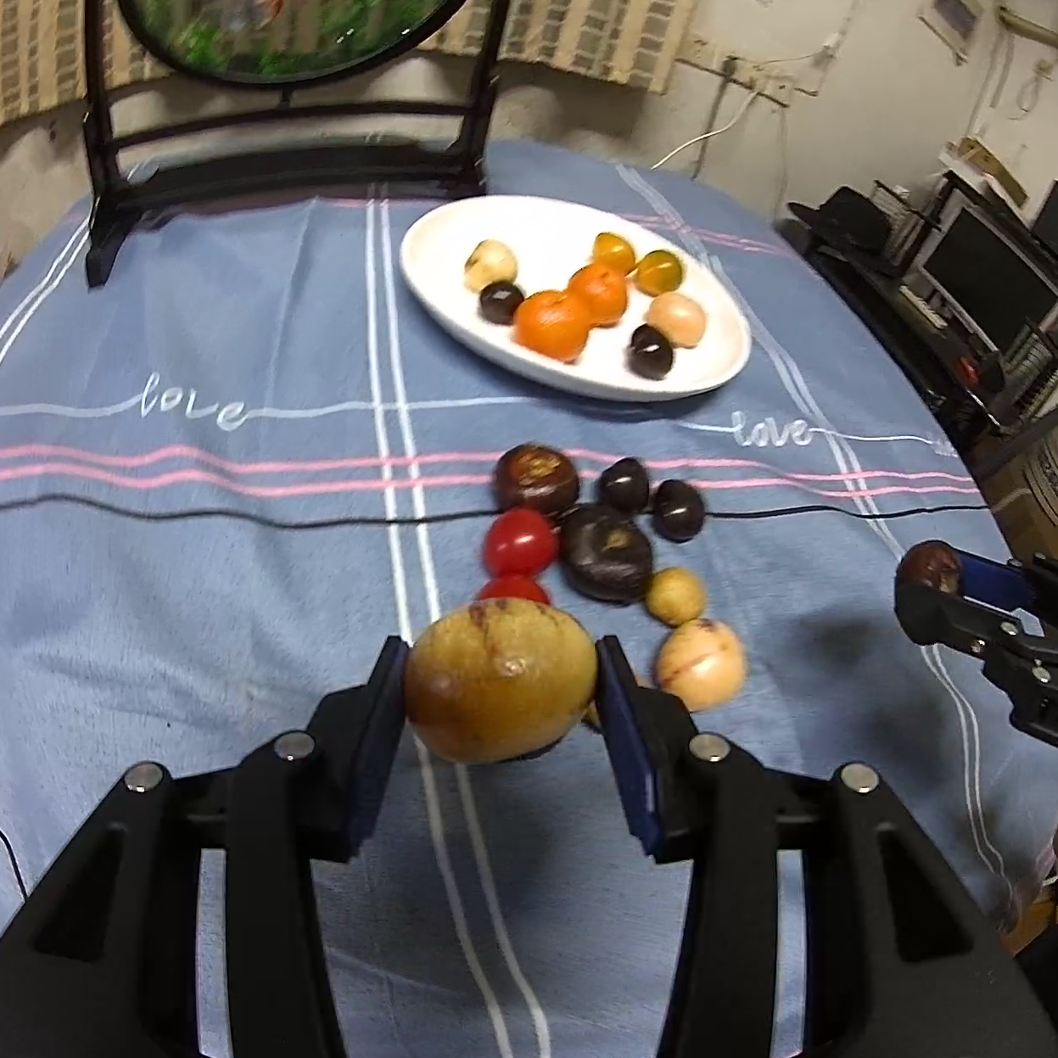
3 inches wide hole, the yellow-brown fruit at column 500, row 691 pass or not
Options: Yes | No
Yes
I need the actual distance from the cream fruit at column 699, row 664 to the blue tablecloth at column 159, row 570, not the on-screen one.
Options: 37.6 inches | 18.5 inches | 76.2 inches | 9.1 inches
9.1 inches
What's the z-distance of the blue tablecloth at column 159, row 570 from the camera?
Options: 7.5 inches | 4.7 inches
7.5 inches
